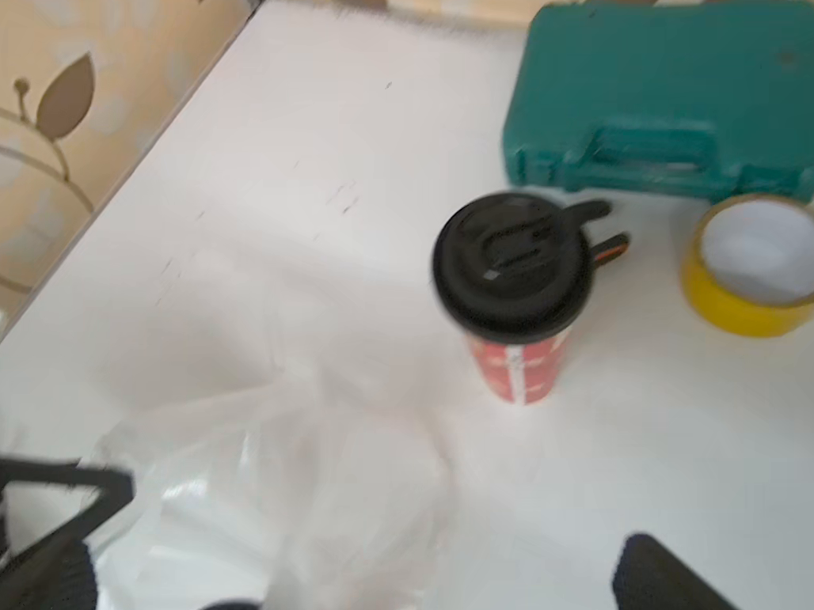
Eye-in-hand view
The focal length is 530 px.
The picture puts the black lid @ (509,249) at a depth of 29 cm.
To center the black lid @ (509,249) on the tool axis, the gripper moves 8 cm right and 3 cm down.
